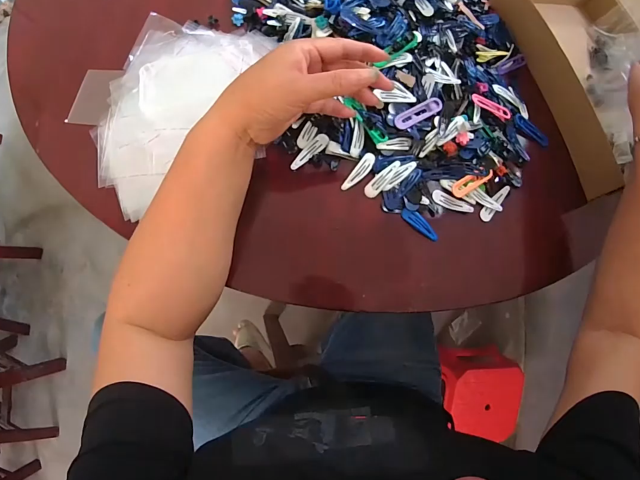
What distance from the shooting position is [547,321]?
1.02m

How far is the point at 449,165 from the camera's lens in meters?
0.37

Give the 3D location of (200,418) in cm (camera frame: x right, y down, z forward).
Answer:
(-17.9, 28.3, 50.7)

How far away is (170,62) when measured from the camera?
364mm

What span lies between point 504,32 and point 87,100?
22.08 inches

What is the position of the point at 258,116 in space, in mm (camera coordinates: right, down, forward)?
(-45, -93, 262)

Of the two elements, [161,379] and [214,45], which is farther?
[214,45]

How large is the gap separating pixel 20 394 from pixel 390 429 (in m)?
1.47

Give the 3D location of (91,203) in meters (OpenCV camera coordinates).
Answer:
(-0.247, -0.037, 0.343)

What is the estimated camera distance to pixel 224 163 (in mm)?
278

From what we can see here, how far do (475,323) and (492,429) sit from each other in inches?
15.55

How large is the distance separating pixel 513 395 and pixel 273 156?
1.00 m

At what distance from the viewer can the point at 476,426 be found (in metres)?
0.91

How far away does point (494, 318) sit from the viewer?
3.945 ft

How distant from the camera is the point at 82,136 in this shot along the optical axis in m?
0.35

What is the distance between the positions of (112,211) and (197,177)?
141mm

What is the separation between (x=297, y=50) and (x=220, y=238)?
0.17 meters

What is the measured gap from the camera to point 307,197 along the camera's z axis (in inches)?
14.46

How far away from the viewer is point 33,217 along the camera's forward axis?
45.77 inches
